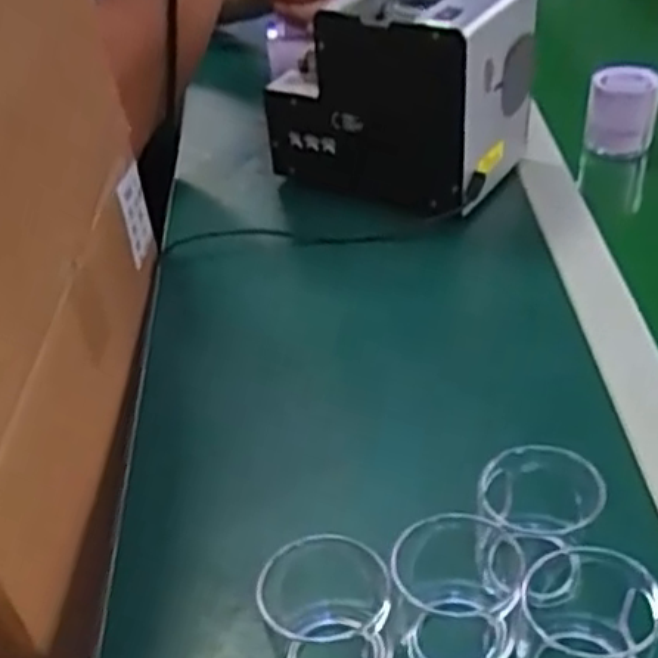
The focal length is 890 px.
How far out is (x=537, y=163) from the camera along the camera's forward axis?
805 mm

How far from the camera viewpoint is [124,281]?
63.4cm

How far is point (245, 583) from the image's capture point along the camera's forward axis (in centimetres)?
48.5

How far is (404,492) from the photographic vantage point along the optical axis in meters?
0.593

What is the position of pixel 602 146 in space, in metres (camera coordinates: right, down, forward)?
(0.243, -0.154, 0.833)

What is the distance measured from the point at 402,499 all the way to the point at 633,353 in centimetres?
17.8

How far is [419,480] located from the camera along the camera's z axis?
0.596 metres

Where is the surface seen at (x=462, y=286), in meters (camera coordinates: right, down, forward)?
(0.096, -0.026, 0.652)

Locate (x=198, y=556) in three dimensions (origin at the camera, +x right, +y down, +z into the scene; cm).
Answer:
(-7.9, 13.9, 52.4)

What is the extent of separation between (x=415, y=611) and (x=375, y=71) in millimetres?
431

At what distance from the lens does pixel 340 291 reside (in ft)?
2.243

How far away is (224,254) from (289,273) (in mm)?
55

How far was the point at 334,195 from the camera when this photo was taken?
78.8 cm

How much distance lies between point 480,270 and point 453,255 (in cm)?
2.9

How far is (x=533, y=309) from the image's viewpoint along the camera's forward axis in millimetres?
617

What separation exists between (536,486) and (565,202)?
31.2 cm

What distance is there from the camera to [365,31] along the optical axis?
692mm
